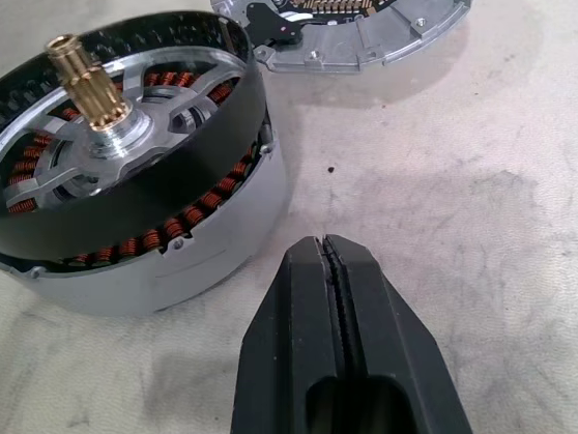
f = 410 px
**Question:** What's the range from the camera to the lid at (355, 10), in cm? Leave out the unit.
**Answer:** 13.2

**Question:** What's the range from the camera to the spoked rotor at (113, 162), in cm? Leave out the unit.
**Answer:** 10.9

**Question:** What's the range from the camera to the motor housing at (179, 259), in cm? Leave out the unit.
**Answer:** 9.6

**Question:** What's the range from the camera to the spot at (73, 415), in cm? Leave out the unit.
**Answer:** 10.1

